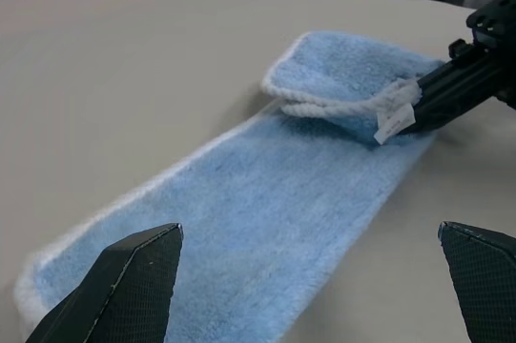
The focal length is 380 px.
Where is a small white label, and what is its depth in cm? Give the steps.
Pixel: (403, 116)
Endpoints: (378, 130), (412, 107)
Size in pixels = sqrt((412 - 378)^2 + (130 - 107)^2) = 41 px
True size: about 2.5 cm
Depth = focal length * true size / size in pixels = 380 * 2.5 / 41 = 23.2 cm
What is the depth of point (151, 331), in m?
0.080
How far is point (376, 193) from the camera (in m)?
0.204
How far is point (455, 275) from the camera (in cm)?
9.6
